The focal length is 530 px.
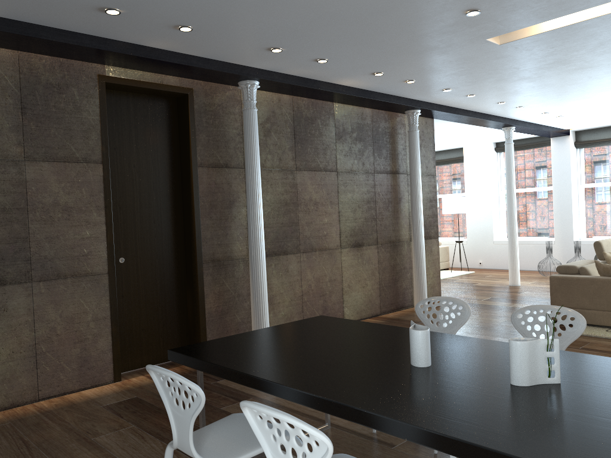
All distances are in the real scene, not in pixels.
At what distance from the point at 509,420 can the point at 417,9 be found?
131 inches

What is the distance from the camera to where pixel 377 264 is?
741 centimetres

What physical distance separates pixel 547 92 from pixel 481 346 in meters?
5.82

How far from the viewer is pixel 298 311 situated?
251 inches

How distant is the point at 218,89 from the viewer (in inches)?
223

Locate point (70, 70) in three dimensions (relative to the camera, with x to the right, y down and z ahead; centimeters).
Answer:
(-205, -138, 462)

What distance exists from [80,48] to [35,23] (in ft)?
1.26

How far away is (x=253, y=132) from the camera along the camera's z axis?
560 centimetres

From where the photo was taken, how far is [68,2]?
368cm

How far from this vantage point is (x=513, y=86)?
269 inches

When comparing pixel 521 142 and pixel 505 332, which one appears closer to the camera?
pixel 505 332

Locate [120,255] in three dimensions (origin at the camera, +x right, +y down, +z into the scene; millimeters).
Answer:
(-1799, 258, 5137)

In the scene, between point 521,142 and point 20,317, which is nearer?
point 20,317

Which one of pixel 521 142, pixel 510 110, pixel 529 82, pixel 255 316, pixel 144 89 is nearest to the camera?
pixel 144 89

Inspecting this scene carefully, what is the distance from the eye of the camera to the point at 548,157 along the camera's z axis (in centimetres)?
1180

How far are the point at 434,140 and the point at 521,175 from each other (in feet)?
15.9

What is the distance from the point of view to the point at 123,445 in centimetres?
345

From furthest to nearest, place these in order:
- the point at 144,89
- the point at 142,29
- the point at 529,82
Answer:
the point at 529,82, the point at 144,89, the point at 142,29

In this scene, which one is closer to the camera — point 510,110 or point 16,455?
point 16,455

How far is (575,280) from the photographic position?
20.2ft

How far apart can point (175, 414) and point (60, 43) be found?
129 inches

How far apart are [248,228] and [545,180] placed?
8.71 m

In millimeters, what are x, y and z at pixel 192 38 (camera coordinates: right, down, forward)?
(-963, -1624, 4508)
